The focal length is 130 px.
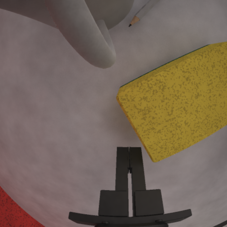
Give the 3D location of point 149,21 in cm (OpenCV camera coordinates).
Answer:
(3.1, -8.4, 9.6)

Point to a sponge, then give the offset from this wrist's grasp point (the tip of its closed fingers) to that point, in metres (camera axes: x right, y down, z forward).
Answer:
(184, 100), offset (0.035, -0.048, -0.047)

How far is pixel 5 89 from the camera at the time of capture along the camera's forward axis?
0.446 feet

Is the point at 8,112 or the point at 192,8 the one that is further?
the point at 8,112

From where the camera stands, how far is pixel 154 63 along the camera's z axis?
0.11 m

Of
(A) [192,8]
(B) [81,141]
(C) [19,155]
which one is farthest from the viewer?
(C) [19,155]

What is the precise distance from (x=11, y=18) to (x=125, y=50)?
159 millimetres

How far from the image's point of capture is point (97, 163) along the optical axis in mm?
159

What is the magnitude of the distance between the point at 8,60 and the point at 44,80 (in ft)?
0.23

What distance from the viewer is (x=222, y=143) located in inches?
5.15

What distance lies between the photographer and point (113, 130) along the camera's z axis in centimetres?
13.8

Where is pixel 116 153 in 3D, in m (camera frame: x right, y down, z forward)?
(0.003, 0.047, 0.149)

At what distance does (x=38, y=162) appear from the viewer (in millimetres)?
175

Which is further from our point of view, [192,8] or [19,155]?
[19,155]

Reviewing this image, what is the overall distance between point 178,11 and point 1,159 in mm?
379

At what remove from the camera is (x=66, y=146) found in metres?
0.15

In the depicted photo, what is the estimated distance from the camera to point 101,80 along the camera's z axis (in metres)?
0.12

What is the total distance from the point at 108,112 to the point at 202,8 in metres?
0.15
